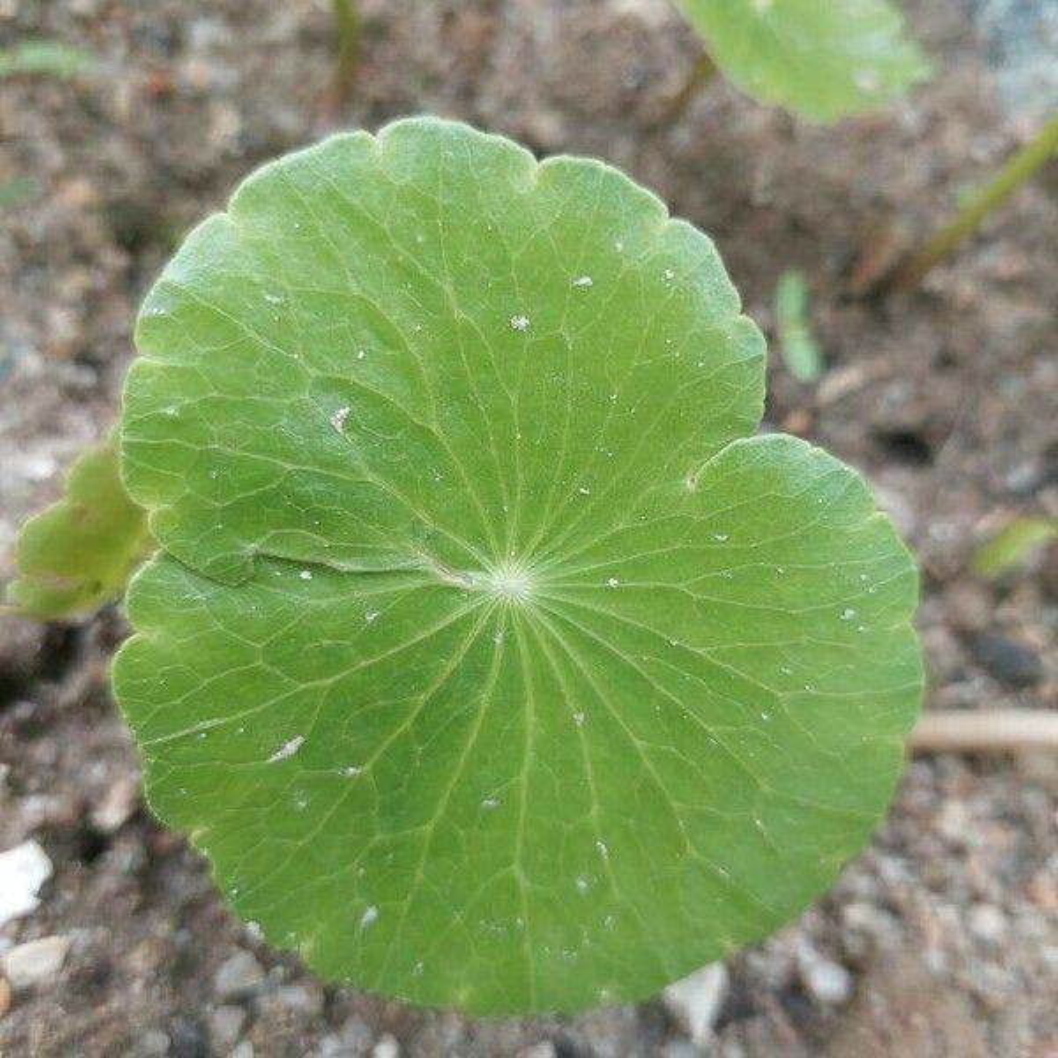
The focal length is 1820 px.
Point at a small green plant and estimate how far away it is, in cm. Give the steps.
Location: (496, 584)
Edges: (291, 161), (686, 972)
Size in pixels = √((686 - 291)² + (972 - 161)²) = 902 px
Physical size ≈ 4.5 cm
Distance from the camera = focal length × physical size / size in pixels = 1820 × 4.5 / 902 = 9.1 cm
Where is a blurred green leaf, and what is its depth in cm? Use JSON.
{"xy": [796, 330], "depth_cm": 12.8}
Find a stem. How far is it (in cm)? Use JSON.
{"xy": [688, 89], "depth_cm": 12.7}
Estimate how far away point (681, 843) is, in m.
0.091
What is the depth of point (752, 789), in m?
0.091
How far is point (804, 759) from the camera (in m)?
0.091
